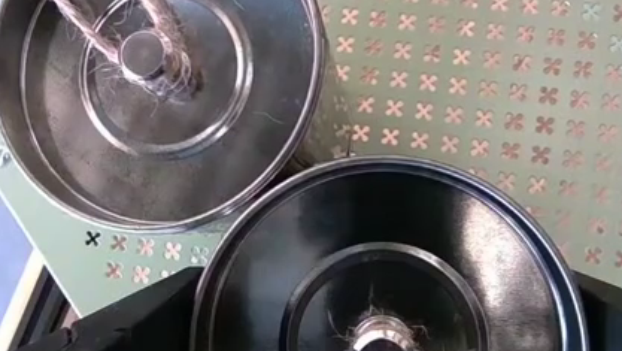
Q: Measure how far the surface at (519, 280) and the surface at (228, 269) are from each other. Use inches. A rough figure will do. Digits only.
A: 2
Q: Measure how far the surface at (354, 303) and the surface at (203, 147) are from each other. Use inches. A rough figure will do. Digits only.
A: 2
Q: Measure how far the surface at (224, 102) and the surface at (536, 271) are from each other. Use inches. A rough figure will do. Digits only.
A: 3
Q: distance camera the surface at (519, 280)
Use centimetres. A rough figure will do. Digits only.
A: 9
